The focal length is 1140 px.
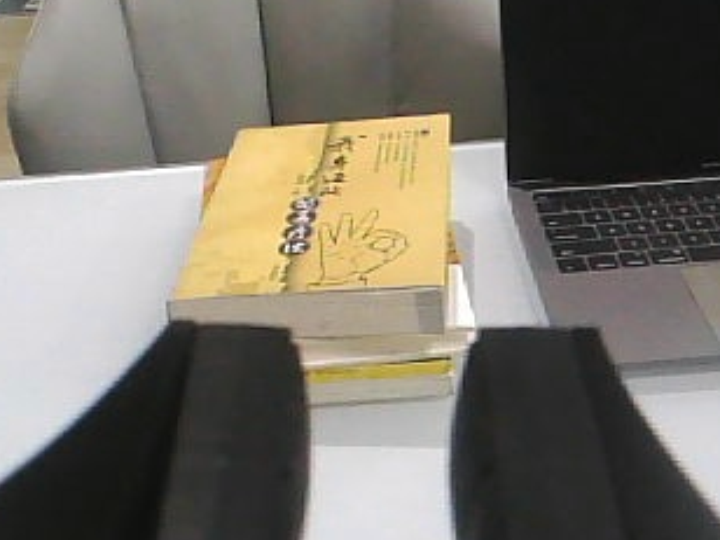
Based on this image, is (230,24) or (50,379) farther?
(230,24)

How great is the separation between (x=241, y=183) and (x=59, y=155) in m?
0.370

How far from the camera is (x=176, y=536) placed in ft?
0.285

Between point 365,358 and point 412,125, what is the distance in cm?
19.7

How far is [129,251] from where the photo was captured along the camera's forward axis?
772 mm

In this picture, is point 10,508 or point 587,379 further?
point 587,379

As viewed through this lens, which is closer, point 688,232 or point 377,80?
point 688,232

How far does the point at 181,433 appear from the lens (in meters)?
0.099

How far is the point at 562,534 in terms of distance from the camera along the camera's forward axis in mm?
86

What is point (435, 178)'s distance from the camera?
680mm

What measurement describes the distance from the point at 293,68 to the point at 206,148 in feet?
0.387

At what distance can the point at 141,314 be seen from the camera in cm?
70.6

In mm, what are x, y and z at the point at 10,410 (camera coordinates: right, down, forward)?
(-188, 74, 636)

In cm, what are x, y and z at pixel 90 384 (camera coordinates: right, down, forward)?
(-15.0, 6.2, 65.2)

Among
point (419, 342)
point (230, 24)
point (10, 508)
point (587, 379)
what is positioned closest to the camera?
point (10, 508)

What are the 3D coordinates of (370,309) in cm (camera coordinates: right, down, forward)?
(0.5, 2.0, 59.4)

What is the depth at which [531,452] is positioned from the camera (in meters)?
0.095

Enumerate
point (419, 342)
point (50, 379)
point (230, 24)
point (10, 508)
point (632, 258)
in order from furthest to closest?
point (230, 24) → point (632, 258) → point (50, 379) → point (419, 342) → point (10, 508)

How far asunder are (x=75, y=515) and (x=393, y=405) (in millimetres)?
536

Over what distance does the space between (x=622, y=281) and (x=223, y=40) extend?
56.5cm

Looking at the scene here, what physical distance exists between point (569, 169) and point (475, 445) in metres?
0.709

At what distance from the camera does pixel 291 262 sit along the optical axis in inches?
24.36

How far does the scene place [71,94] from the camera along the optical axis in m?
1.022
